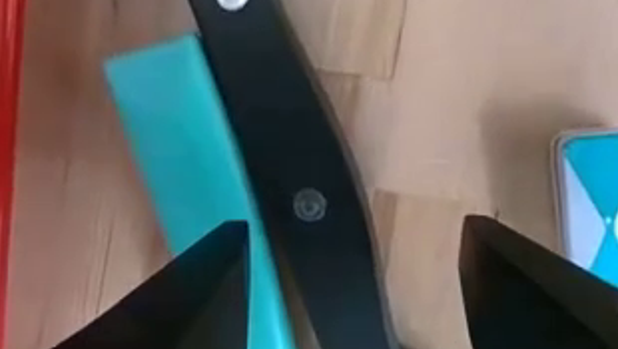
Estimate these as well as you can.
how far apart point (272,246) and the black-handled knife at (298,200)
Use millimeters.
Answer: approx 11 millimeters
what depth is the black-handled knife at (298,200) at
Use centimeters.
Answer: Somewhere near 11.7 centimeters.
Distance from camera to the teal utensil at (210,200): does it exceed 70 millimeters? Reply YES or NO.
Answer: YES
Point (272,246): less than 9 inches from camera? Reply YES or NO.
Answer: YES
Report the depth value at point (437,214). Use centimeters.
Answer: The camera is 12.7 centimeters from point (437,214).
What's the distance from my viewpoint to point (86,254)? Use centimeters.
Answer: 13.3 centimeters.
